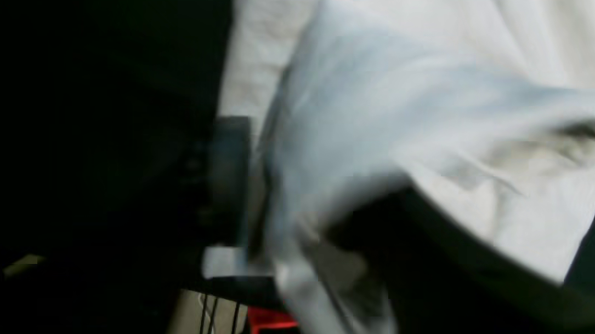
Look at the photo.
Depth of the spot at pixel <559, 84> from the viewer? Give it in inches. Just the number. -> 5.9
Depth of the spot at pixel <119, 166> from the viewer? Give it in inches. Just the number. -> 7.0
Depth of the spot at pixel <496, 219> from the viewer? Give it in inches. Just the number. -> 6.5
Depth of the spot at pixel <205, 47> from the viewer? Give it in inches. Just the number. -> 6.4
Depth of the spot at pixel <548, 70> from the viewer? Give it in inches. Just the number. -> 5.9
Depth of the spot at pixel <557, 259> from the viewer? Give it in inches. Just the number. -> 7.1
